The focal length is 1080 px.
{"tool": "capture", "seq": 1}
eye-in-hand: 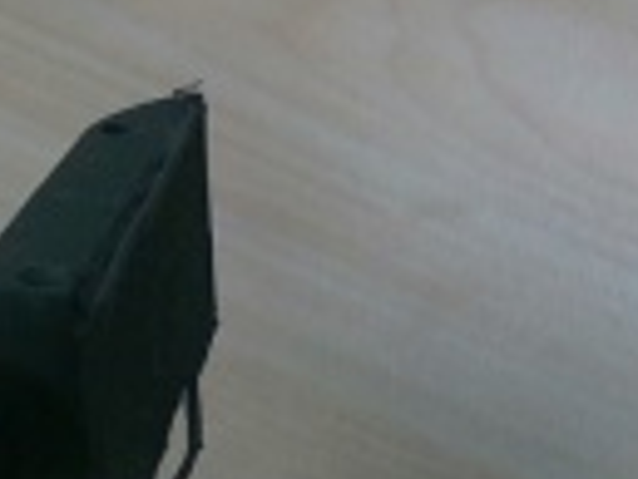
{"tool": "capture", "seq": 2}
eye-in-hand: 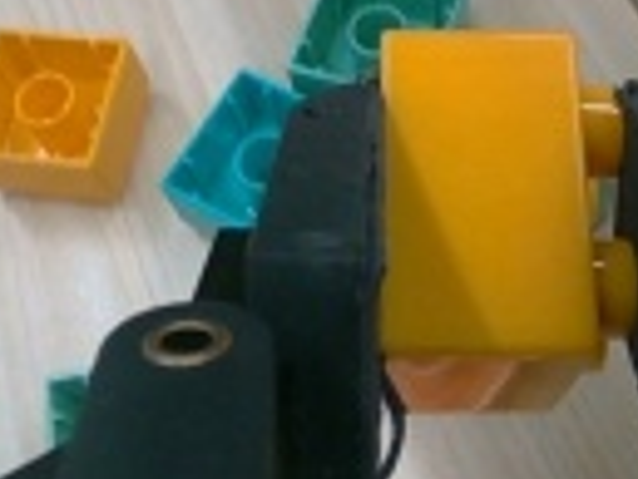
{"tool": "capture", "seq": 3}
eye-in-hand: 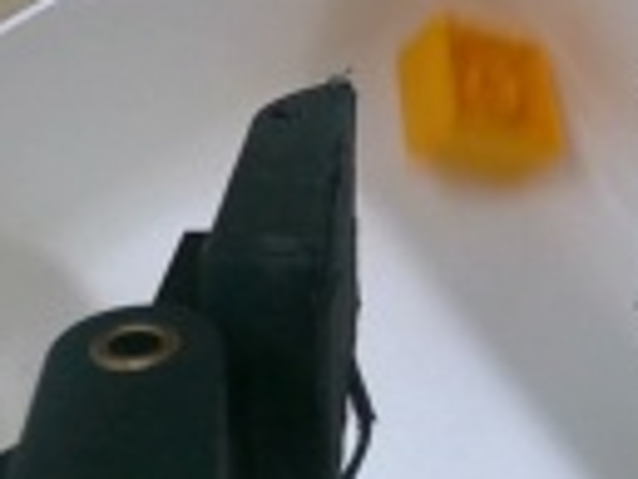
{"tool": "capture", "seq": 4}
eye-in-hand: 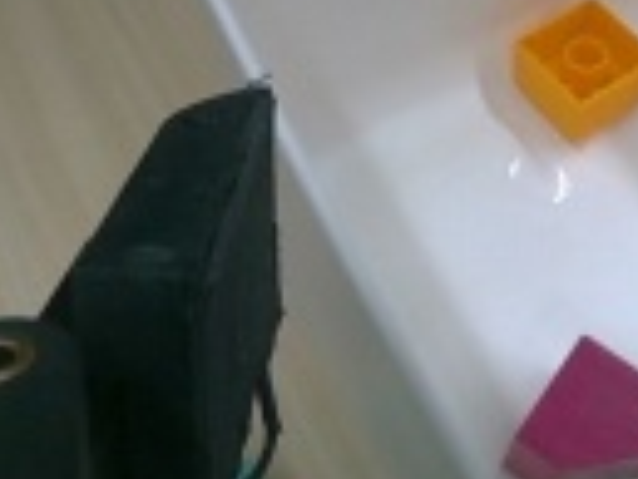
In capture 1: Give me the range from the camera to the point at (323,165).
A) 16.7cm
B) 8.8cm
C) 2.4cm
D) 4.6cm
A) 16.7cm
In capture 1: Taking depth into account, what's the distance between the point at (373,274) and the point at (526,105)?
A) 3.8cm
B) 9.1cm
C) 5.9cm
A) 3.8cm
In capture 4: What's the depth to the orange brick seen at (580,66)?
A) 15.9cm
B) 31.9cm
B) 31.9cm
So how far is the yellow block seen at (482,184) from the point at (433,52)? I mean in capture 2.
1.8cm.
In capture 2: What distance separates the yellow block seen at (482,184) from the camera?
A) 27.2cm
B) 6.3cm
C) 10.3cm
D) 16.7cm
C) 10.3cm
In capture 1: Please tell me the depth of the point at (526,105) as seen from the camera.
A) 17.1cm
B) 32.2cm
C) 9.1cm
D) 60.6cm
A) 17.1cm
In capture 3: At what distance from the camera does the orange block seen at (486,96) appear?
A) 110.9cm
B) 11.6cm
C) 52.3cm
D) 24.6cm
D) 24.6cm
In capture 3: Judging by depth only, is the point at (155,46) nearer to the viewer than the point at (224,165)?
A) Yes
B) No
A) Yes
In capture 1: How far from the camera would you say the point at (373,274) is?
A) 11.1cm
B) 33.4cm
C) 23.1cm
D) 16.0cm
D) 16.0cm
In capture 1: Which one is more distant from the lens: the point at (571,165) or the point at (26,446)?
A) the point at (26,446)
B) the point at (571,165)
B) the point at (571,165)
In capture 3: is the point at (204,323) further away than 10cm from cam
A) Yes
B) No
B) No
